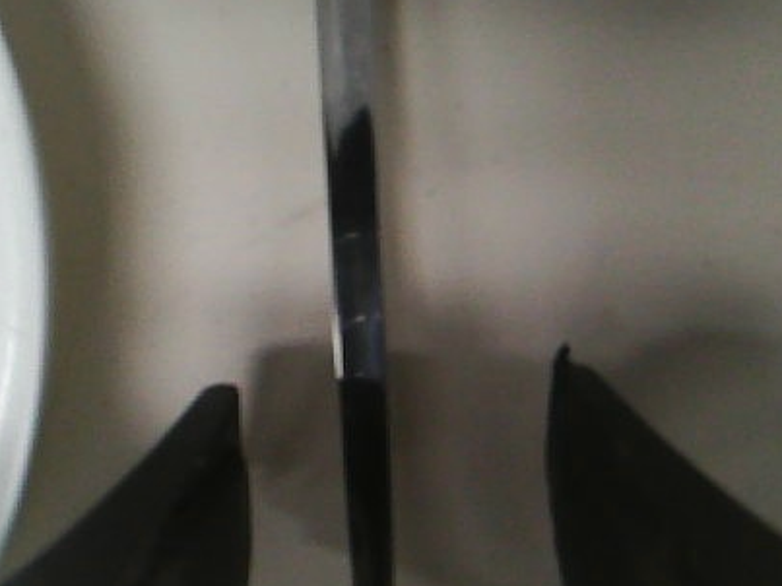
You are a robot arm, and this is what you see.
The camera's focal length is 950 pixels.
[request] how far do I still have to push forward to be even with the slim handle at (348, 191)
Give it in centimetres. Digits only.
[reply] 2.4
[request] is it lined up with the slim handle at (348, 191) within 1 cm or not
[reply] nope
